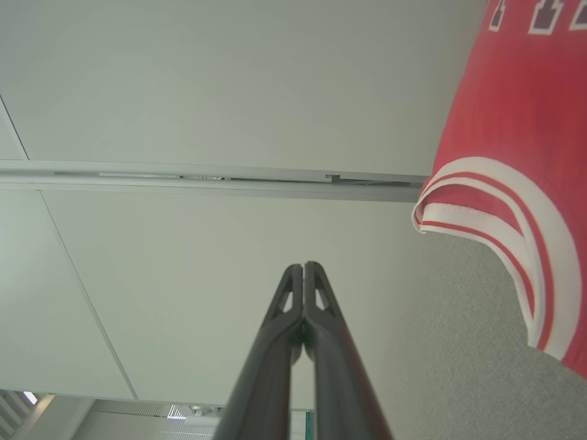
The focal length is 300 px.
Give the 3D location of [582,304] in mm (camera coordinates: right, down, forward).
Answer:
(130, 38, 125)

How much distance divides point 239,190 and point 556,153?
696mm

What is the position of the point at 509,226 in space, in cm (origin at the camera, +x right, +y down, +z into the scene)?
(13.6, 0.4, 18.5)

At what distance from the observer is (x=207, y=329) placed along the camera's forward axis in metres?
1.035

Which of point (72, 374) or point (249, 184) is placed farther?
point (72, 374)

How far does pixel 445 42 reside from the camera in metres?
0.586

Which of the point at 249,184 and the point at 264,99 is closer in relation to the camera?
the point at 264,99

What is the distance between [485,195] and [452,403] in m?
0.231

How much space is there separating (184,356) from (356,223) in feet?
2.788

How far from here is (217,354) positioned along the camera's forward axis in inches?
42.98

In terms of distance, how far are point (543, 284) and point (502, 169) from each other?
2.48 inches

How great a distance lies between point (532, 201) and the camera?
144mm

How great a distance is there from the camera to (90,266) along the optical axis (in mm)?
952

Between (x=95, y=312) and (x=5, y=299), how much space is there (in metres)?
0.343

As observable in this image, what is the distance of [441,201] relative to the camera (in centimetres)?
22.1

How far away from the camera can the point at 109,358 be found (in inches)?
46.18

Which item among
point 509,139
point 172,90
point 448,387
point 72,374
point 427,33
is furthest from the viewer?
point 72,374

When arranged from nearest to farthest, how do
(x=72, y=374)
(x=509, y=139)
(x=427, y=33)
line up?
(x=509, y=139) → (x=427, y=33) → (x=72, y=374)

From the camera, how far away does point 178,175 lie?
31.20 inches

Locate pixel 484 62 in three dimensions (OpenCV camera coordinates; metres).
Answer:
(0.109, -0.090, 0.172)

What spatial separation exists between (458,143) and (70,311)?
130.9 cm

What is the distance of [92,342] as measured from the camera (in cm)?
113.2

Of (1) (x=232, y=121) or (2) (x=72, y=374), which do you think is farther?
(2) (x=72, y=374)
